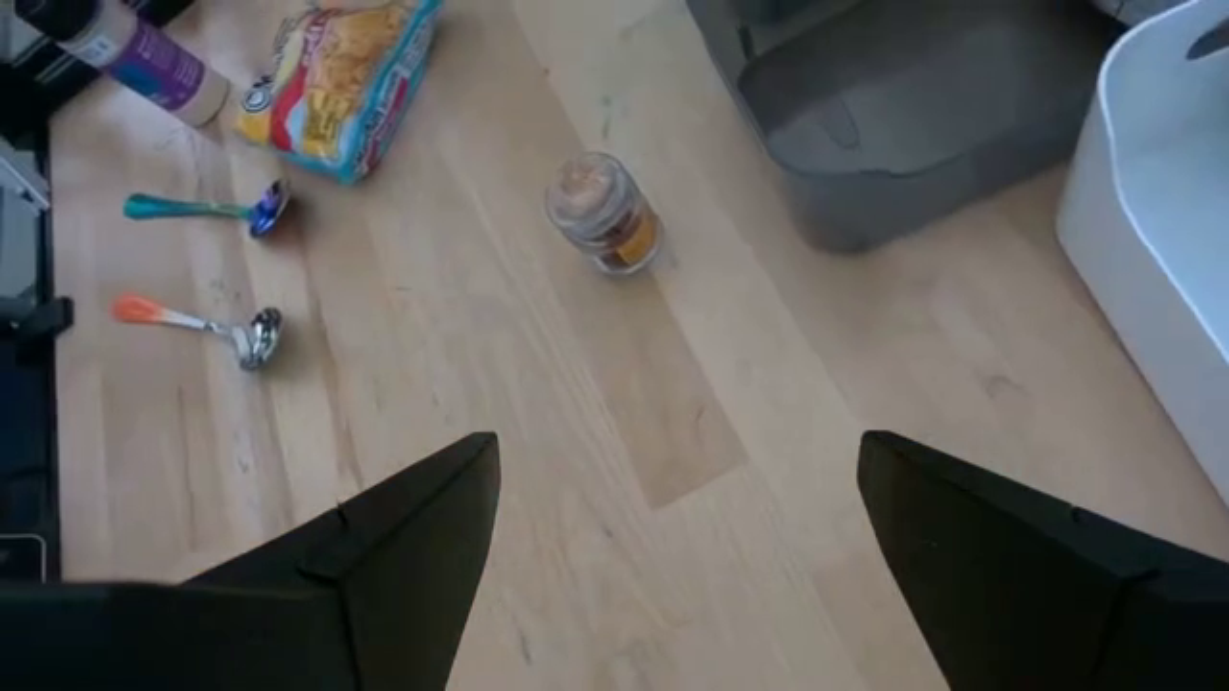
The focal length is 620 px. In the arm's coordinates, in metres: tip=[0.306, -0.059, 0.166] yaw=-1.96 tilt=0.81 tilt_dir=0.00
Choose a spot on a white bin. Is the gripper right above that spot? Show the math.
White bin: at (1172, 279)
Where the gripper would land: (794, 532)
Offset right in the image ≈ 0.120 m
Offset up in the image ≈ 0.062 m
Image right, in the arm's axes = (cos(yaw), sin(yaw)) = (cos(-1.96), sin(-1.96)) = (-0.379, -0.925)
Image up, in the arm's axes = (-sin(yaw), cos(yaw)) = (0.925, -0.379)
Move = offset right × image right + offset up × image up = 0.120 × (-0.379, -0.925) + 0.062 × (0.925, -0.379) = (0.012, -0.134) m
New position = tip + move = (0.306, -0.059) + (0.012, -0.134) = (0.318, -0.193) m
Distance to move = √(0.012² + (-0.134)²) = 0.135 m
Lined up (within 0.02 m)? 0.135 ≥ 0.02, so no
